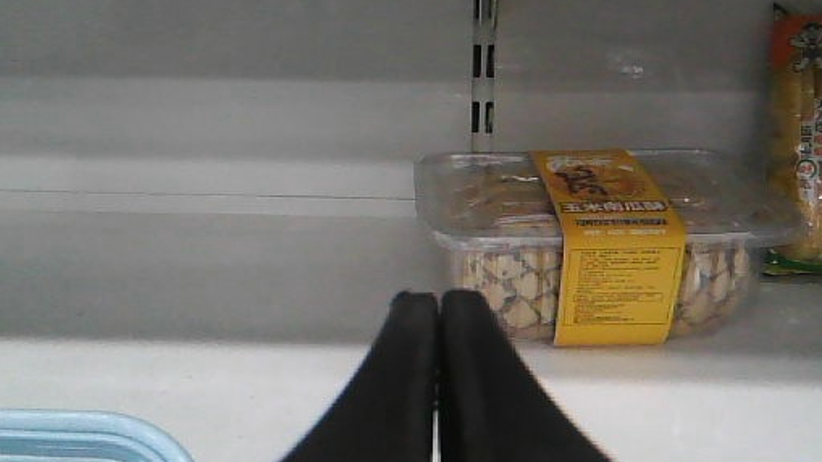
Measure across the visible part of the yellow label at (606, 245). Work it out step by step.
True span ≈ 7.1 cm
Edge pixels: (564, 251), (685, 236)
Span in the image = √((685 − 564)² + (251 − 236)²) = 122 px
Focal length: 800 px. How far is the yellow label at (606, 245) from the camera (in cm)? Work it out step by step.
Distance from the camera = focal length × true span / span in the image = 800 × 7.1 / 122 = 46.6 cm
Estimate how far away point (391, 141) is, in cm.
68.6
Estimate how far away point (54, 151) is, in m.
0.714
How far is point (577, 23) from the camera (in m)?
0.639
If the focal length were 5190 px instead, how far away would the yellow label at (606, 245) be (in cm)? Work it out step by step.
Distance from the camera = focal length × true span / span in the image = 5190 × 7.1 / 122 = 302.0 cm
